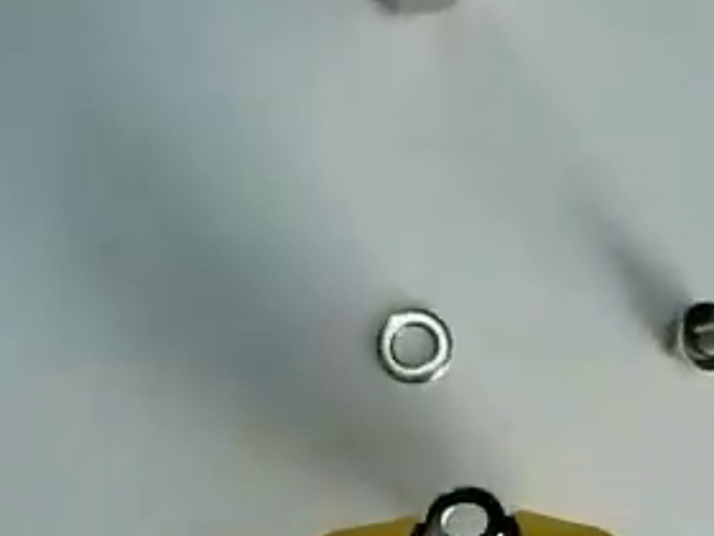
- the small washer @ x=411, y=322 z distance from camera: 138 millimeters.
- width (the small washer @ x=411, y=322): 19 millimeters.
